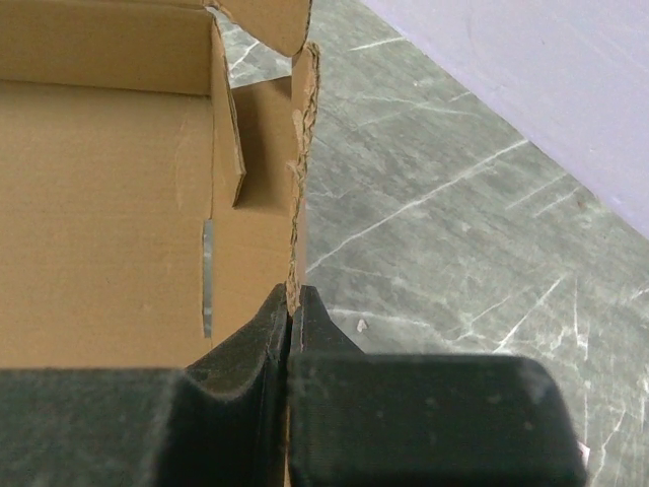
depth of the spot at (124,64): 0.19 m
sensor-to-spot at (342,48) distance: 0.39 m
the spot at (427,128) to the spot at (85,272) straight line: 0.29 m
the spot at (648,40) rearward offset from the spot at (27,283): 0.12 m
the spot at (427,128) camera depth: 0.38 m
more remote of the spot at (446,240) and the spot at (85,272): the spot at (446,240)
